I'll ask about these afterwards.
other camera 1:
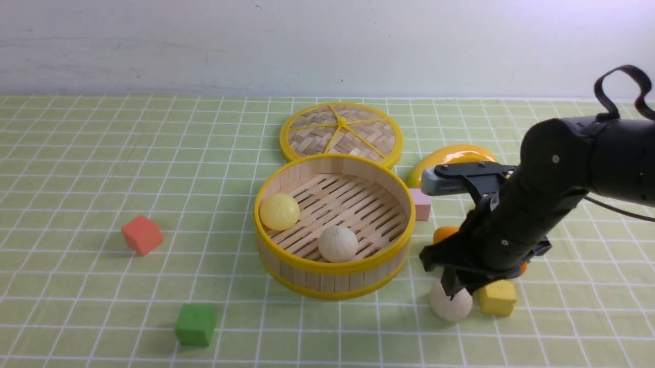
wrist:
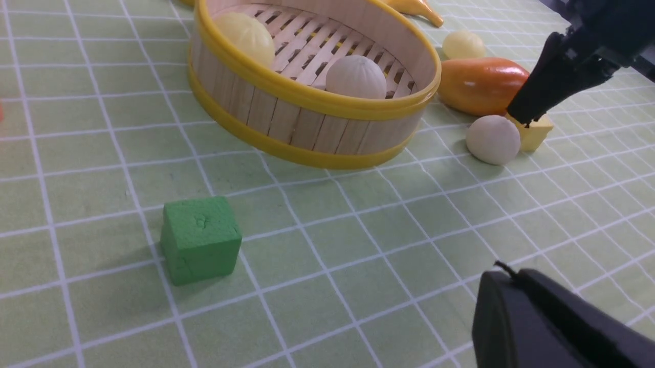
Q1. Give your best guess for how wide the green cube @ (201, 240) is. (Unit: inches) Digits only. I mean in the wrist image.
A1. 1.8

